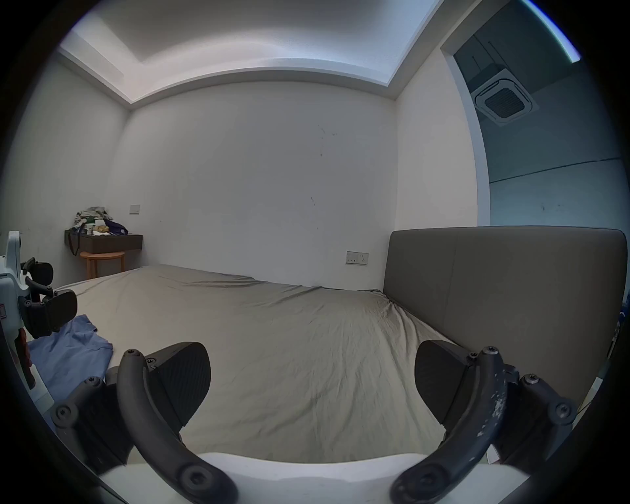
The surface at (x=407, y=278) appears at a camera distance of 107.2 centimeters.
The surface at (x=214, y=267) appears at a camera distance of 137.6 centimeters.
The surface at (x=391, y=194) appears at a camera distance of 141.2 centimeters.
